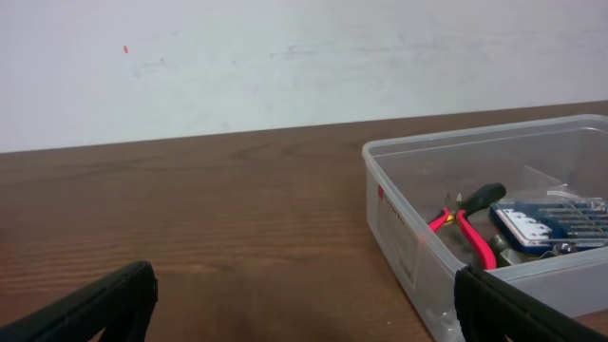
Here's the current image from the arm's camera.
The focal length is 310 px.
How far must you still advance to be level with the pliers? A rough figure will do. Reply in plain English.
21 cm from the fingertips.
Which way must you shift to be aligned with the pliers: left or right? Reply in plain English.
Pretty sure it's right.
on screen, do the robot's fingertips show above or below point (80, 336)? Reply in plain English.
The robot's fingertips appear above point (80, 336) in the frame.
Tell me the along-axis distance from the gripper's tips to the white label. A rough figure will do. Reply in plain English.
13 cm along the approach axis.
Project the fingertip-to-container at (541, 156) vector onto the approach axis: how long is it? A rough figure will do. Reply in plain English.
29 cm.
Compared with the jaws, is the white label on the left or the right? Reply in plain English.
Right!
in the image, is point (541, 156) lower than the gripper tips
No.
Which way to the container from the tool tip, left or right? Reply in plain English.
Right, that's it.
